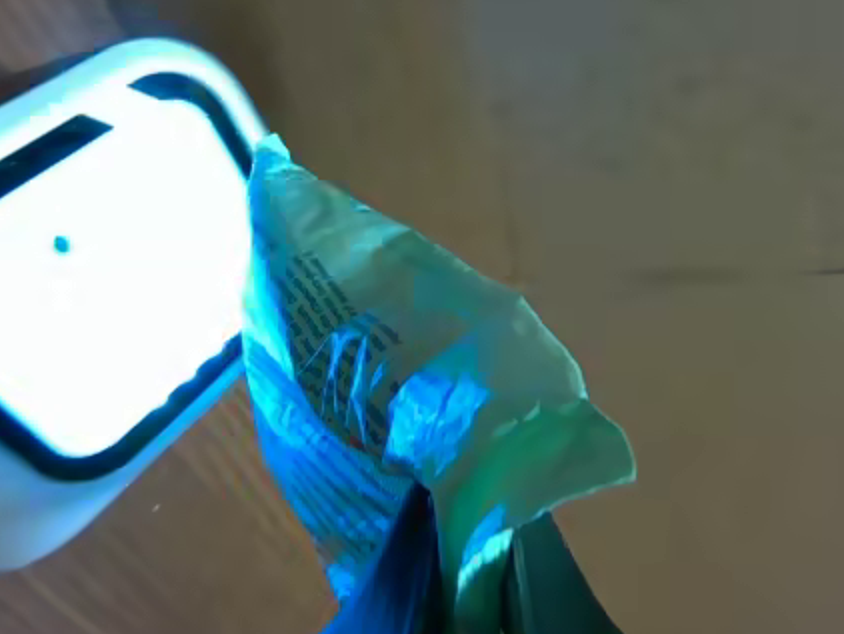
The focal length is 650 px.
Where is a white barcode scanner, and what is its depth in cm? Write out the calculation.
Pixel: (45, 237)
Endpoints: (51, 551), (52, 79)
Apparent size = sqrt((52 - 51)^2 + (551 - 79)^2) = 472 px
Physical size: about 10.5 cm
Distance from the camera = focal length * physical size / apparent size = 650 * 10.5 / 472 = 14.5 cm
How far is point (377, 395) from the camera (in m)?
0.09
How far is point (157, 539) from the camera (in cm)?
23.8
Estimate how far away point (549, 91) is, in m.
0.21
